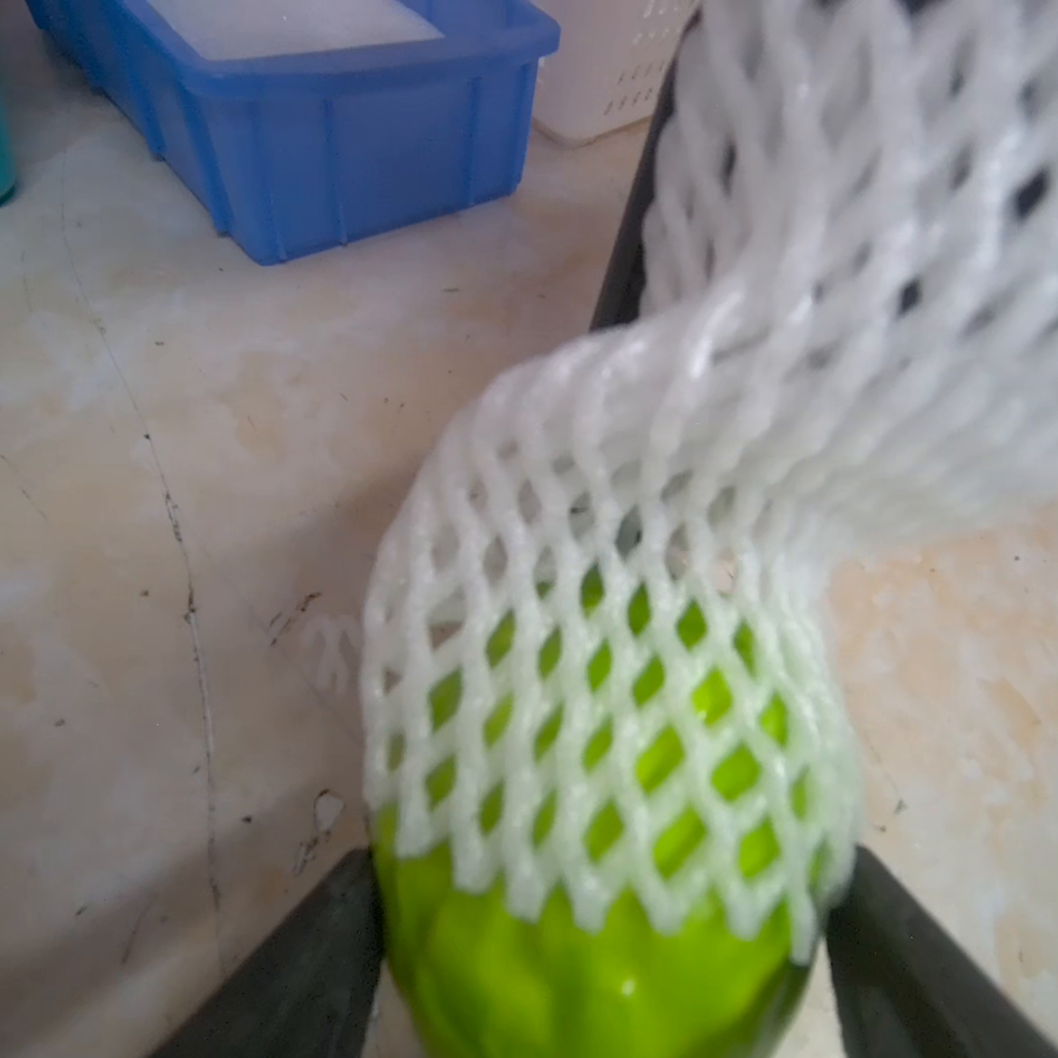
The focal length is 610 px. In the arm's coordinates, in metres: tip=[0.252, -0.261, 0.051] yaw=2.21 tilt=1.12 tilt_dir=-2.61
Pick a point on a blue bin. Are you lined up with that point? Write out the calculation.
Blue bin: pixel (323, 149)
Where the gripper would land, going straight down: (559, 920)
Error right in the image: about -0.091 m
Error up in the image: about 0.191 m
Image right, in the arm's axes = (cos(yaw), sin(yaw)) = (cos(2.21), sin(2.21)) = (-0.597, 0.803)
Image up, in the arm's axes = (-sin(yaw), cos(yaw)) = (-0.803, -0.597)
Move = error right * image right + error up * image up = -0.091 * (-0.597, 0.803) + 0.191 * (-0.803, -0.597) = (-0.099, -0.187) m
New position = tip + move = (0.252, -0.261) + (-0.099, -0.187) = (0.153, -0.448) m
Distance to move = sqrt((-0.099)^2 + (-0.187)^2) = 0.212 m
Lined up (within 0.02 m)? 0.212 >= 0.02, so no
